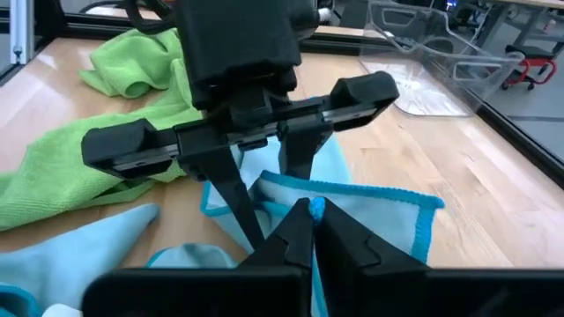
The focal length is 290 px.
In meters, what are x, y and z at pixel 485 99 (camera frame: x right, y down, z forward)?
(0.335, -0.103, 0.470)

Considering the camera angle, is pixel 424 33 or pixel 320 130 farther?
pixel 424 33

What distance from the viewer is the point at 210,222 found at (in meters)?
0.264

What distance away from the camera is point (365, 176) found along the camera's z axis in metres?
0.338

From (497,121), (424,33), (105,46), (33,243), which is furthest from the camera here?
(424,33)

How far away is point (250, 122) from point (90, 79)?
1.194ft

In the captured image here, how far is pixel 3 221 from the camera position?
21.3 centimetres

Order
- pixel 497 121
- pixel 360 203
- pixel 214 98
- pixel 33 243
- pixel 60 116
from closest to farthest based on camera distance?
pixel 360 203
pixel 214 98
pixel 33 243
pixel 60 116
pixel 497 121

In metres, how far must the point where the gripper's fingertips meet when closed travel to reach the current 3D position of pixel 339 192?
0.017

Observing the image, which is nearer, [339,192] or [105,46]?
[339,192]

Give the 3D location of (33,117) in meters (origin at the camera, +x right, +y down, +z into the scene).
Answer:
(-0.300, -0.052, 0.339)

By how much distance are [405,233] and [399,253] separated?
0.039 metres

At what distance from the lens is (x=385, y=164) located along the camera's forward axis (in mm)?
359

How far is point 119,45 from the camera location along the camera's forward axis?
0.407 m

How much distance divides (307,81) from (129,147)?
1.296 feet

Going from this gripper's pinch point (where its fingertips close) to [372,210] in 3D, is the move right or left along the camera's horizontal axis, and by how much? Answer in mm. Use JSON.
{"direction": "right", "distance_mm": 23}

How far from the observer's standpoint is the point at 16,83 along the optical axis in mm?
387

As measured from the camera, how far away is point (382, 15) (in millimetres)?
577

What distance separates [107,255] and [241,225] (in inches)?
4.86

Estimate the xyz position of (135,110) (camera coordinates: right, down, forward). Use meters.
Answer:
(-0.184, -0.063, 0.354)

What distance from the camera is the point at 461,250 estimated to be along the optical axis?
278 millimetres

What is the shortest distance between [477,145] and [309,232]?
0.445 m

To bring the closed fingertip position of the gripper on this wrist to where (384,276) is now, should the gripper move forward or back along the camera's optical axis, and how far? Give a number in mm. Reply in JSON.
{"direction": "back", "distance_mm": 62}

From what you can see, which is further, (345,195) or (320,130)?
(320,130)

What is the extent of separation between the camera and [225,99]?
15.1 cm

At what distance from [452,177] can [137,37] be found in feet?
1.552

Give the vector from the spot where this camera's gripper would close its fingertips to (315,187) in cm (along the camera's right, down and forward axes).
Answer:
(0.4, -0.7, 2.1)
